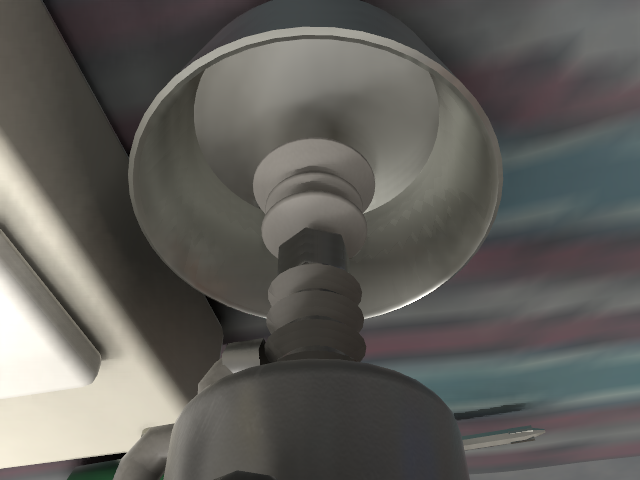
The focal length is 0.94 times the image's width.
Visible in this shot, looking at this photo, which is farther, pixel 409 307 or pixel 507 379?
pixel 507 379

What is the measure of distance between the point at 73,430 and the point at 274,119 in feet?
0.311

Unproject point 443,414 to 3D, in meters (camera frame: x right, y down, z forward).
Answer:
(0.015, 0.022, 0.075)

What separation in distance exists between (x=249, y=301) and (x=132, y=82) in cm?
5.6

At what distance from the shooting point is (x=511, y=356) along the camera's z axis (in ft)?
0.659

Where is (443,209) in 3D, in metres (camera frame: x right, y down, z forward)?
(0.028, -0.007, 0.137)

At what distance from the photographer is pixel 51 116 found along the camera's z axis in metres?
0.115

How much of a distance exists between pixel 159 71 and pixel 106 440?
3.78 inches

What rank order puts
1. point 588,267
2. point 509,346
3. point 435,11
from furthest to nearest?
point 509,346 → point 588,267 → point 435,11

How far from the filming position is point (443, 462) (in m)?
0.069

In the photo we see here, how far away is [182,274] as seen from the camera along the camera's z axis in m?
0.132

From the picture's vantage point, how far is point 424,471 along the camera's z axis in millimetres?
66

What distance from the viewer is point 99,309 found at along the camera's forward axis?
0.125 meters

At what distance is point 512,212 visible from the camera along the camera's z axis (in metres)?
0.160

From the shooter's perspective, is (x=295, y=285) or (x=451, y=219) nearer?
(x=295, y=285)

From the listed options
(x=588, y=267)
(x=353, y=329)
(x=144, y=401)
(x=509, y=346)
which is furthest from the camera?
(x=509, y=346)

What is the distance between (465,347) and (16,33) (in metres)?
0.153

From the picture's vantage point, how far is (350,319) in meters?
0.097

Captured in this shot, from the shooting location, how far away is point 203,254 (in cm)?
13.8

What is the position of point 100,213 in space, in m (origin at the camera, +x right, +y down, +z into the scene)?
(-0.046, -0.006, 0.126)

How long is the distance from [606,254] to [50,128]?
0.145 m

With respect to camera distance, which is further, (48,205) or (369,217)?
(369,217)

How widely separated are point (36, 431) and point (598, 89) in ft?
0.521
